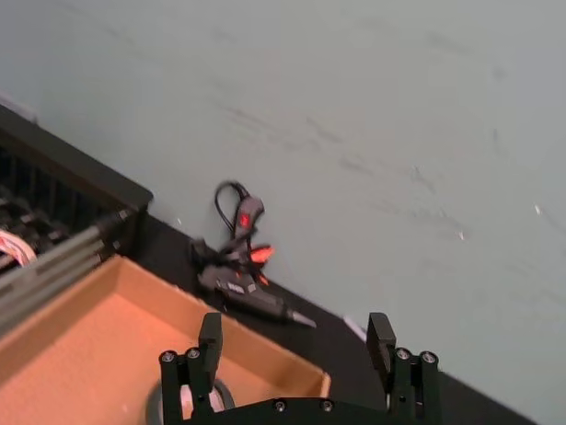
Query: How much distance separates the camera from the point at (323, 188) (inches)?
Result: 13.8 in
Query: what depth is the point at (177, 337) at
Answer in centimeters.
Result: 30.4 cm
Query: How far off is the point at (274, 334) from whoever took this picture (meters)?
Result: 0.351 m
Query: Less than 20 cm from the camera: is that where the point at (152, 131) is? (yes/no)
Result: No
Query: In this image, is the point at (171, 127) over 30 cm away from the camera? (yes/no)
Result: Yes
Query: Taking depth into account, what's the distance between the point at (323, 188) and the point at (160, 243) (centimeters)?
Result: 18.8 cm
